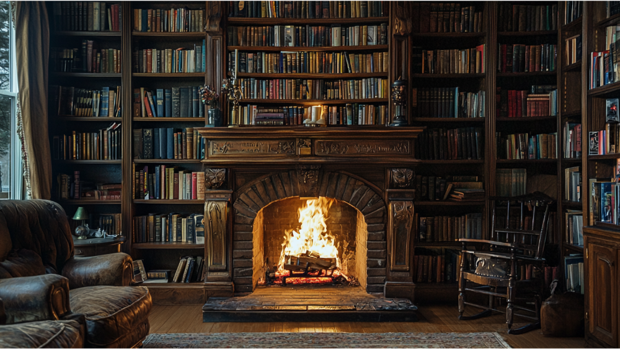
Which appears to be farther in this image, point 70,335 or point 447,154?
point 447,154

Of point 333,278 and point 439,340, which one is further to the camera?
point 333,278

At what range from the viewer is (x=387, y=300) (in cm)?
343

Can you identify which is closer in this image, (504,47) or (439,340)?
(439,340)

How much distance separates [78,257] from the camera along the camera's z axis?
281 centimetres

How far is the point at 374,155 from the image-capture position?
3.51 m

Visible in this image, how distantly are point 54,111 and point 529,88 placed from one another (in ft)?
14.3

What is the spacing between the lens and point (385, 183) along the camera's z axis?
3.61 metres

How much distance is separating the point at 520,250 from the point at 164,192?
317 cm

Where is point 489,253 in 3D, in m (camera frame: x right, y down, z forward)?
(1.38, 0.60, 3.24)

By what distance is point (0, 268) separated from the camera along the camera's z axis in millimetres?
2266

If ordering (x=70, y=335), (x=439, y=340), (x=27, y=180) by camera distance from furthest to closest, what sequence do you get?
(x=27, y=180) > (x=439, y=340) > (x=70, y=335)

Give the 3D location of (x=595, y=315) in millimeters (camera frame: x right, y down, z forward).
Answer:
(1871, 922, 2764)

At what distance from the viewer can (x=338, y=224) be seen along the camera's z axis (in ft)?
13.7

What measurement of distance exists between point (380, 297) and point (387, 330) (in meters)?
0.44

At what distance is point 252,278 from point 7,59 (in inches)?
106

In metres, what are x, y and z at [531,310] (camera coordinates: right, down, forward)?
(1.64, 1.01, 3.13)

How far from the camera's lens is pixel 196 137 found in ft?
12.6

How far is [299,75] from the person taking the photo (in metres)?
3.75

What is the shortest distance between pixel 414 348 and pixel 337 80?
7.62 ft

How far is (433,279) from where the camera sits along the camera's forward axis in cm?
383

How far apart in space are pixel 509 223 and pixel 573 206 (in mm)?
568

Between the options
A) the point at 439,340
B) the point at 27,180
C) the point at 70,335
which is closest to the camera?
the point at 70,335
